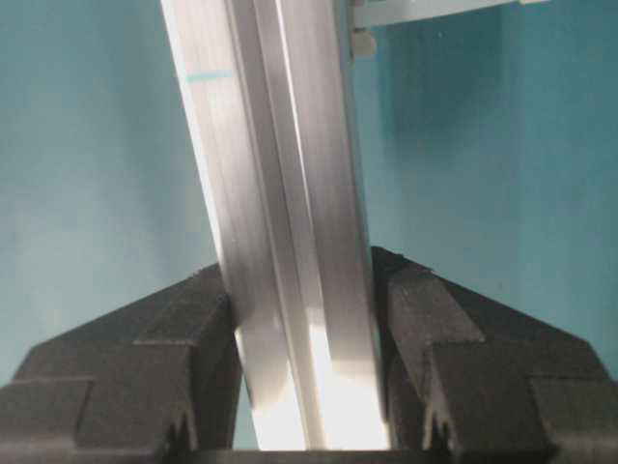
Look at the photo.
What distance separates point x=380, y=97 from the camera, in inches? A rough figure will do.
Roughly 10 inches from the viewpoint.
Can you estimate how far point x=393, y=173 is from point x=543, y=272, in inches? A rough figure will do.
Somewhere around 3 inches.
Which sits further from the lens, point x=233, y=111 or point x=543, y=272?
Point x=543, y=272 is the more distant one.
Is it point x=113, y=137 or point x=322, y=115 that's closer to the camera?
Point x=322, y=115 is nearer.
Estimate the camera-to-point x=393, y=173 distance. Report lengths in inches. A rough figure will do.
About 11 inches.
